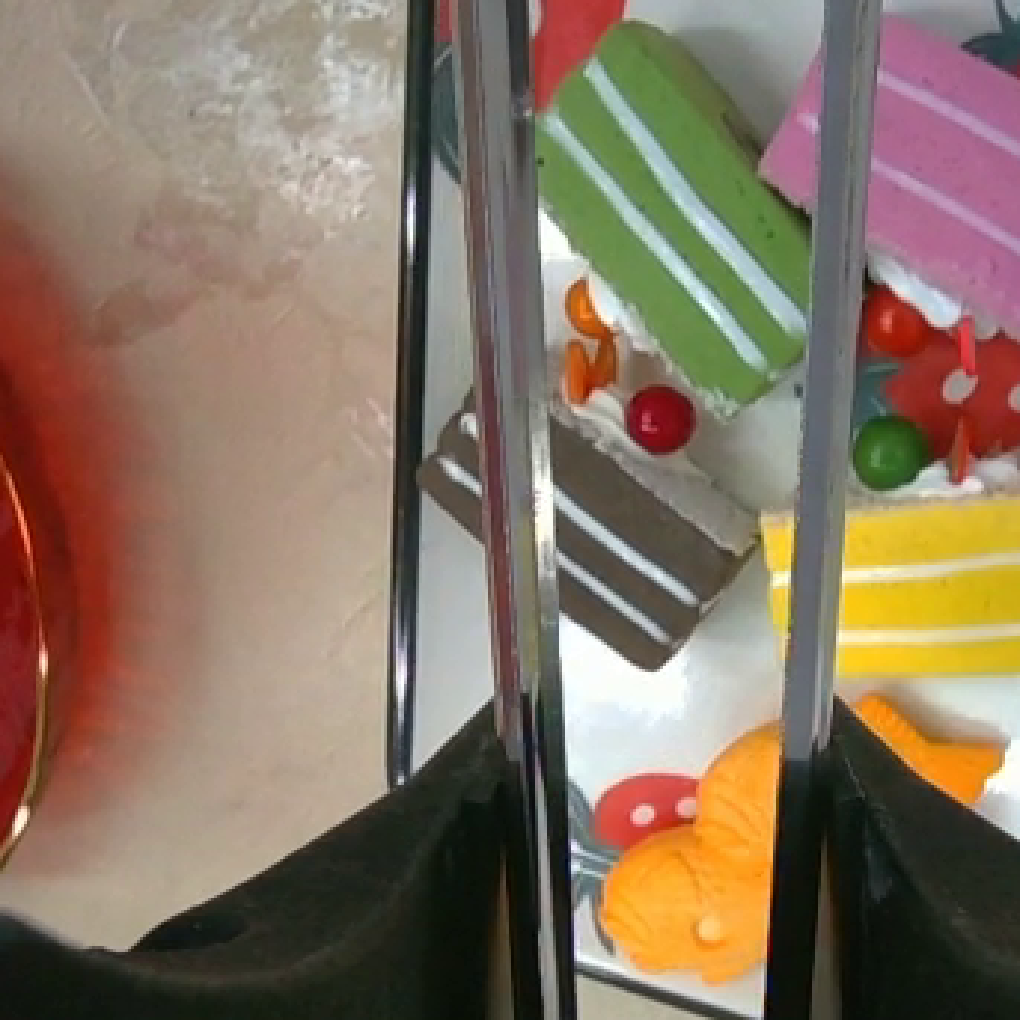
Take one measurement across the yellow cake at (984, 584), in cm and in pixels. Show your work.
Real size ~ 3.4 cm
Edge pixels: (980, 483), (988, 673)
Apparent size = sqrt((988 - 980)**2 + (673 - 483)**2) = 190 px
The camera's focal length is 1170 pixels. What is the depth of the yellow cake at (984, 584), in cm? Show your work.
Distance = focal length * real size / apparent size = 1170 * 3.4 / 190 = 20.9 cm
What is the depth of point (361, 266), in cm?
26.2
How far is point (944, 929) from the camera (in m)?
0.07
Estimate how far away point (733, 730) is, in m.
0.26
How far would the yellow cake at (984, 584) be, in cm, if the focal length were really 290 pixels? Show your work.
Distance = focal length * real size / apparent size = 290 * 3.4 / 190 = 5.2 cm
